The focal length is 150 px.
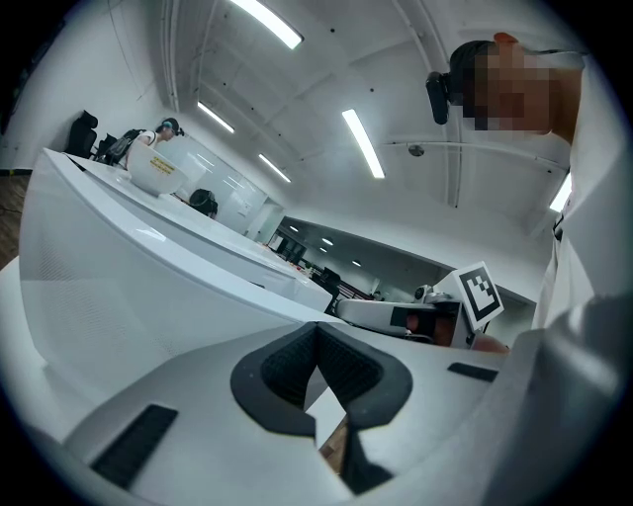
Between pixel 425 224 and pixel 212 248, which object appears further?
pixel 425 224

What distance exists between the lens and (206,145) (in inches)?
135.69

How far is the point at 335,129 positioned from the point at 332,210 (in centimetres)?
209.8

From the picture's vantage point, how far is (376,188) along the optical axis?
141.03 inches

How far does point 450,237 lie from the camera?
2323 mm

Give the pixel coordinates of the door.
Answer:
[149,288]

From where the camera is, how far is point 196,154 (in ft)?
11.07

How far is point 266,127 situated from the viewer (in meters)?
3.56

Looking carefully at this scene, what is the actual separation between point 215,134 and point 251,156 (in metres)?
1.42

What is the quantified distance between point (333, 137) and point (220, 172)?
3.62 meters

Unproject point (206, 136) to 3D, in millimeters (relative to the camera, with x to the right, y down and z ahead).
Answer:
(-3399, -3559, 3360)

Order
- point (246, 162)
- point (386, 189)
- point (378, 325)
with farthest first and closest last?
1. point (246, 162)
2. point (386, 189)
3. point (378, 325)

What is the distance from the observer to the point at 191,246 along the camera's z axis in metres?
0.14

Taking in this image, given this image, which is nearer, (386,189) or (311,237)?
(386,189)

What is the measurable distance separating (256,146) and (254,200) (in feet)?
6.24

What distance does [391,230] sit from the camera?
309.5 centimetres

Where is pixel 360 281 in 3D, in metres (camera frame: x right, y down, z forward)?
(1.646, 1.117, 5.244)

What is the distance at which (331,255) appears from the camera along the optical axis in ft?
17.79
